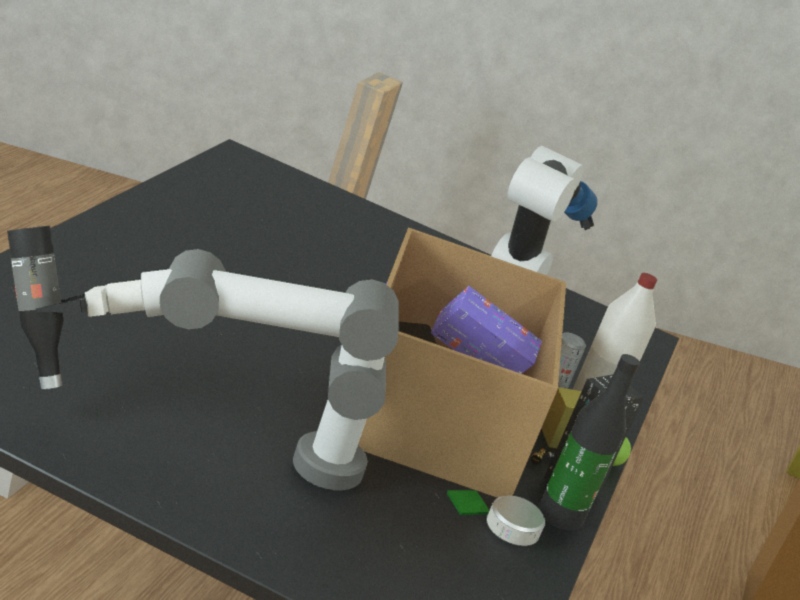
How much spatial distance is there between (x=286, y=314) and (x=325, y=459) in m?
0.246

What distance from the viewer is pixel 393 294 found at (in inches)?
73.99

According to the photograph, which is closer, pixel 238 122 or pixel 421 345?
pixel 421 345

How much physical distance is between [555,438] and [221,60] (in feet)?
8.988

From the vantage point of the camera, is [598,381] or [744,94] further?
[744,94]

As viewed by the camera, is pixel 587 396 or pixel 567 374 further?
pixel 567 374

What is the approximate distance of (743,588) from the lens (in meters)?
3.661

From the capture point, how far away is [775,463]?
436.3cm

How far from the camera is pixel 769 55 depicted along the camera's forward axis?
4.532 m

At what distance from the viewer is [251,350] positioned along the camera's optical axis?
221.9cm

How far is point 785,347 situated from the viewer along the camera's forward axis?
5.069 meters

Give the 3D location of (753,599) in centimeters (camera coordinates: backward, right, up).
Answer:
(-343.8, 94.3, -79.9)

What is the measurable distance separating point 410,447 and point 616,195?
2.923 meters

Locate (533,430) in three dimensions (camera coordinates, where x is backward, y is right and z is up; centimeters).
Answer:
(-199.3, 20.6, -20.2)

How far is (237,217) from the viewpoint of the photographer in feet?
8.721

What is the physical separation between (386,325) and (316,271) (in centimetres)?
75.9

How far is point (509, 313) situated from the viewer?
234.9 centimetres
